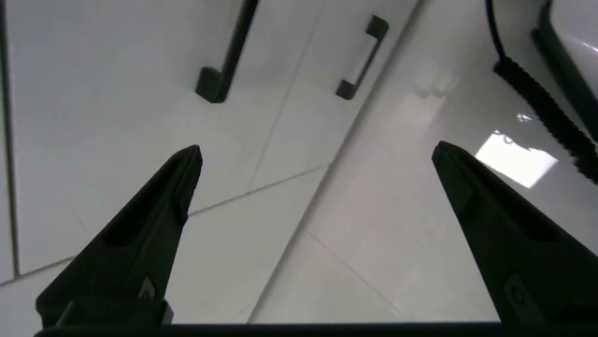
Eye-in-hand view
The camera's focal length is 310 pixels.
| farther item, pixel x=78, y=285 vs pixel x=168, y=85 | pixel x=168, y=85 |
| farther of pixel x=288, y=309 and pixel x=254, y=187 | pixel x=288, y=309 |
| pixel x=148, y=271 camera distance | 7.9 cm |
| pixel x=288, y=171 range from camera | 37.5 cm |
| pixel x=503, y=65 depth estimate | 36.3 cm |
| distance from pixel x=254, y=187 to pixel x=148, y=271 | 26.2 cm |
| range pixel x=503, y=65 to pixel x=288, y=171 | 28.7 cm |
